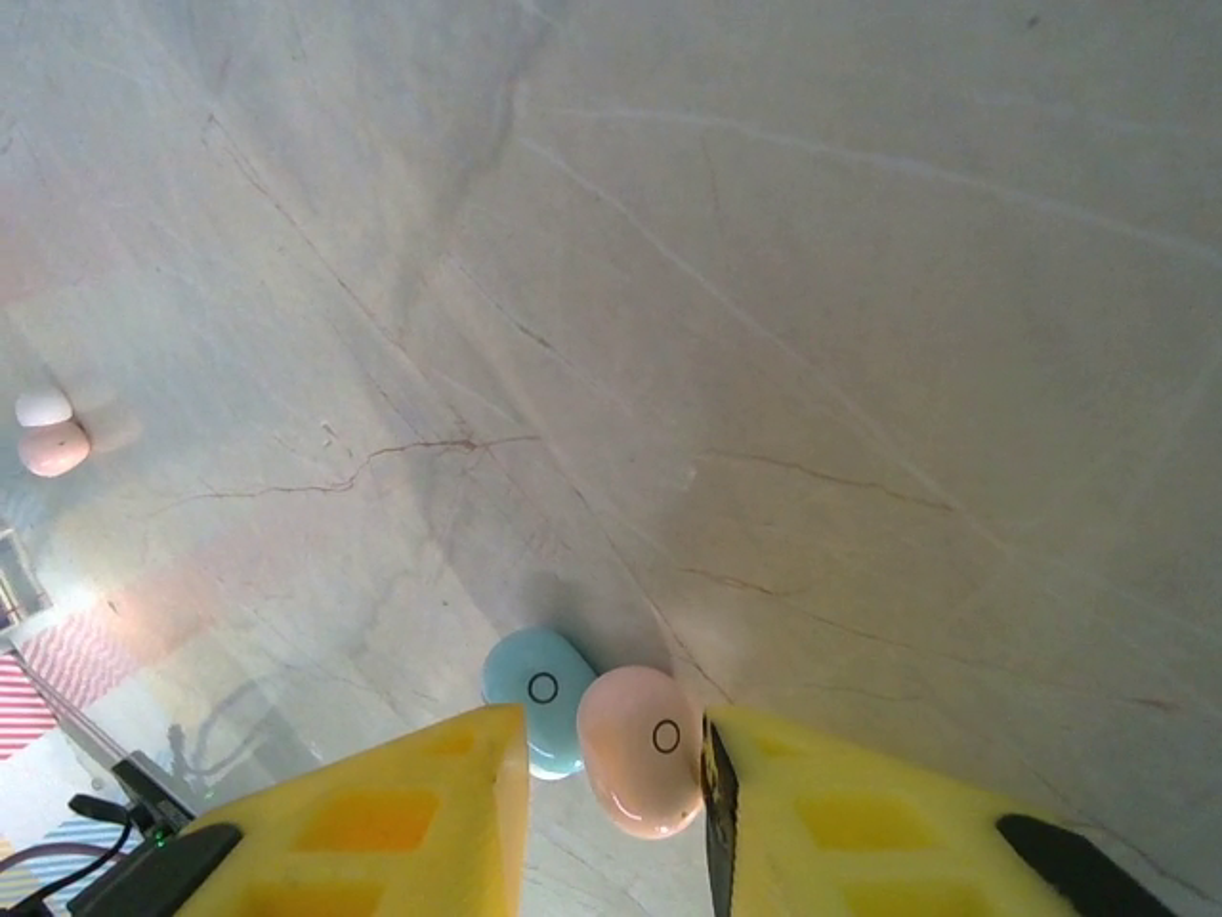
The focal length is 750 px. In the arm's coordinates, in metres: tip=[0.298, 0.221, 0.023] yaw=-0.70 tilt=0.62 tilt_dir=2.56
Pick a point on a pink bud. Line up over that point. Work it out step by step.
Pink bud: pixel (644, 749)
Spot straight below the gripper: (616, 741)
Offset right in the image ≈ 0.004 m
Offset up in the image ≈ 0.000 m
Image right, in the arm's axes = (cos(yaw), sin(yaw)) = (cos(-0.70), sin(-0.70)) = (0.765, -0.644)
Image up, in the arm's axes = (-sin(yaw), cos(yaw)) = (0.644, 0.765)
Move = offset right × image right + offset up × image up = 0.004 × (0.765, -0.644) + 0.000 × (0.644, 0.765) = (0.003, -0.003) m
New position = tip + move = (0.298, 0.221) + (0.003, -0.003) = (0.301, 0.218) m
Length of the move = √(0.003² + (-0.003)²) = 0.004 m
Already lined up (within 0.02 m)? 0.004 < 0.02, so yes
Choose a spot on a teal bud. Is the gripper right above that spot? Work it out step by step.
Teal bud: pixel (533, 690)
Spot straight below the gripper: (616, 741)
Offset right in the image ≈ -0.016 m
Offset up in the image ≈ -0.003 m
Image right, in the arm's axes = (cos(yaw), sin(yaw)) = (cos(-0.70), sin(-0.70)) = (0.765, -0.644)
Image up, in the arm's axes = (-sin(yaw), cos(yaw)) = (0.644, 0.765)
Move = offset right × image right + offset up × image up = -0.016 × (0.765, -0.644) + (-0.003) × (0.644, 0.765) = (-0.014, 0.008) m
New position = tip + move = (0.298, 0.221) + (-0.014, 0.008) = (0.284, 0.229) m
Length of the move = √((-0.014)² + 0.008²) = 0.016 m
Lined up (within 0.02 m)? 0.016 < 0.02, so yes
